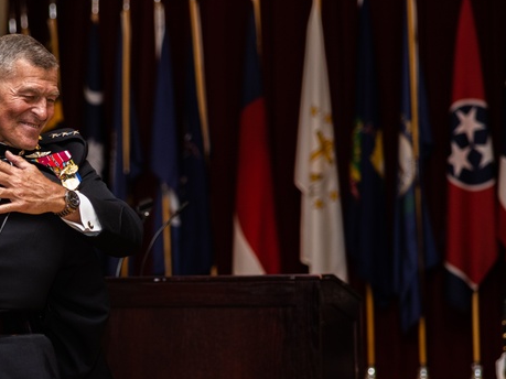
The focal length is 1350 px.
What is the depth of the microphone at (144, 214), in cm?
318.3
